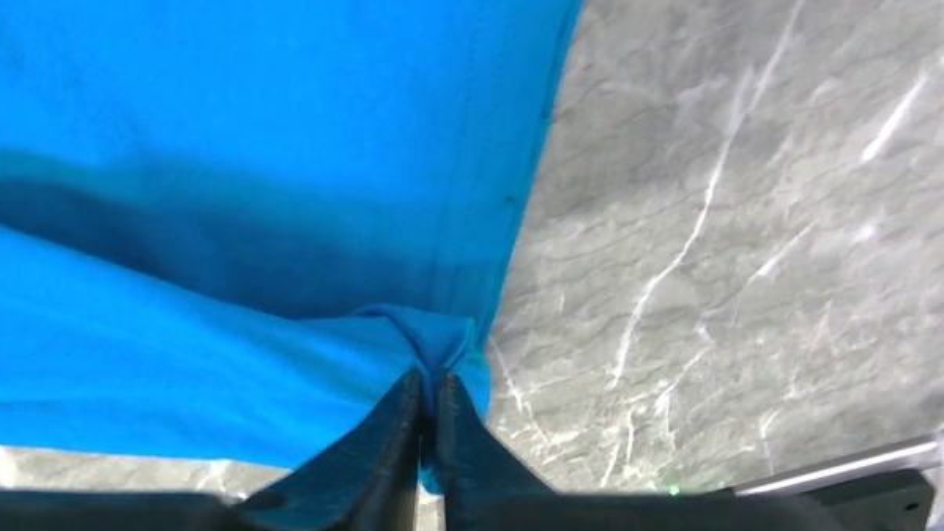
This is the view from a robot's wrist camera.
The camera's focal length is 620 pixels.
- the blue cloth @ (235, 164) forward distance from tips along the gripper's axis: 5.4 cm.
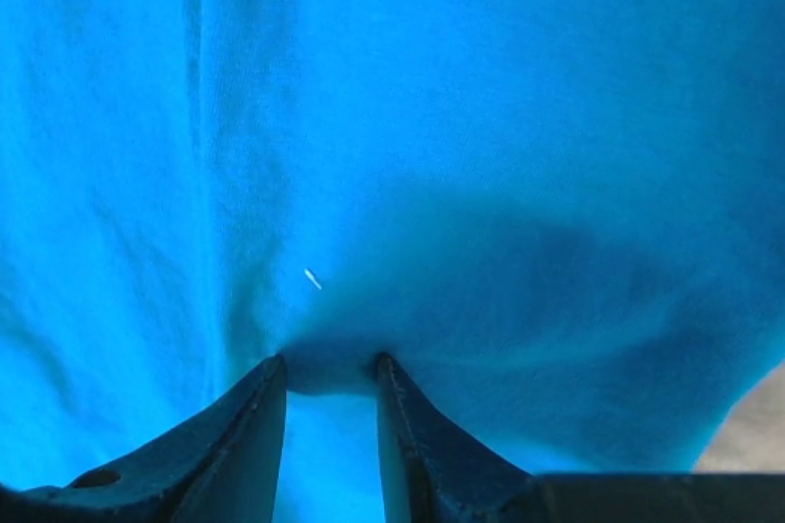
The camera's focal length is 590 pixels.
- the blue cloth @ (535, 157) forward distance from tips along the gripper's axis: 0.7 cm.
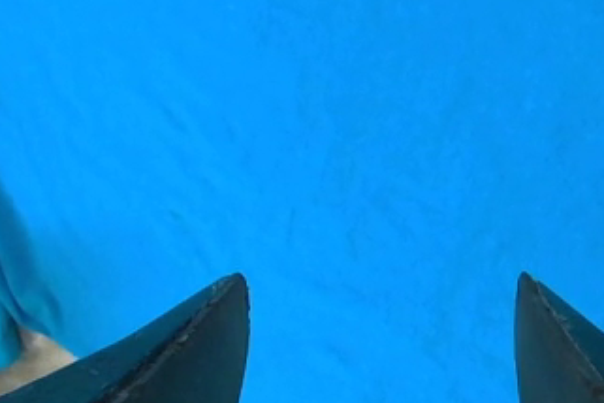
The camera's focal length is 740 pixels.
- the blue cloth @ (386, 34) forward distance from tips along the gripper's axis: 14.7 cm.
